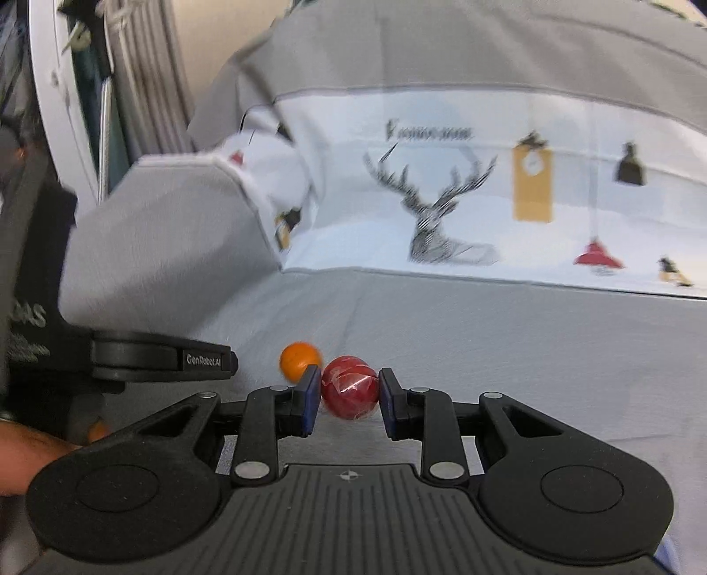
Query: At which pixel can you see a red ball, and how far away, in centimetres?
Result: (350, 394), 12.6 centimetres
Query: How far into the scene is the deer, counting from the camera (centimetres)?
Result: Approximately 47.1 centimetres
